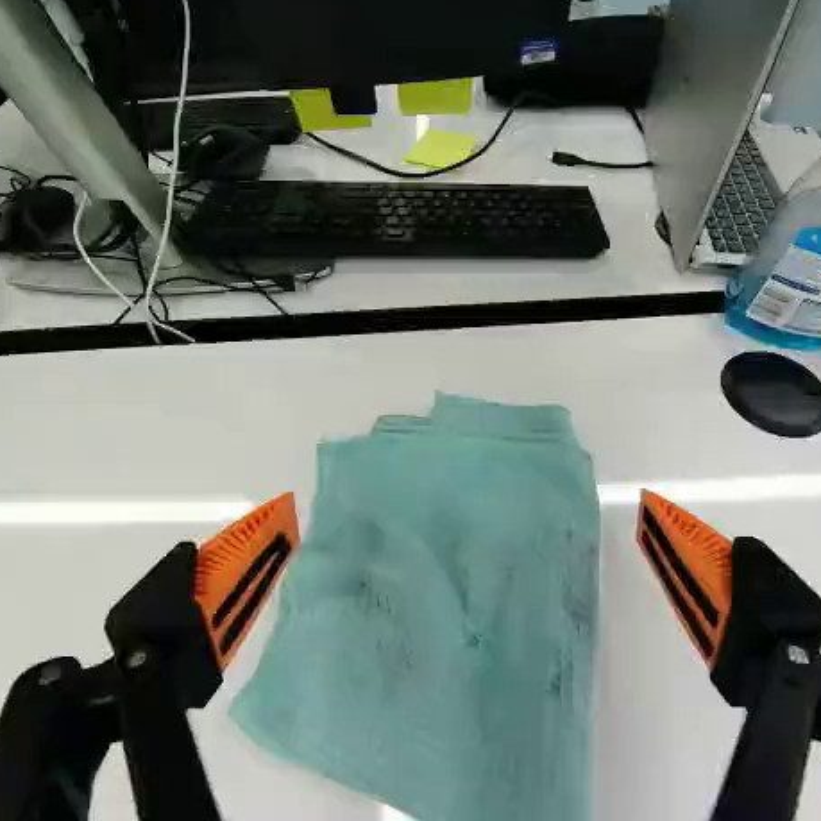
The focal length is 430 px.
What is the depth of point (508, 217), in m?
0.457
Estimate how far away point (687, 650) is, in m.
0.268
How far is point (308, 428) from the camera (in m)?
0.353
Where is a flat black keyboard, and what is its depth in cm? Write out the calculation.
Position in the image: (410, 226)
Opposite edges: (190, 220), (601, 220)
Apparent span = 601 - 190 = 411 px
True span ~ 43.3 cm
Distance = focal length * true span / apparent span = 430 * 43.3 / 411 = 45.3 cm
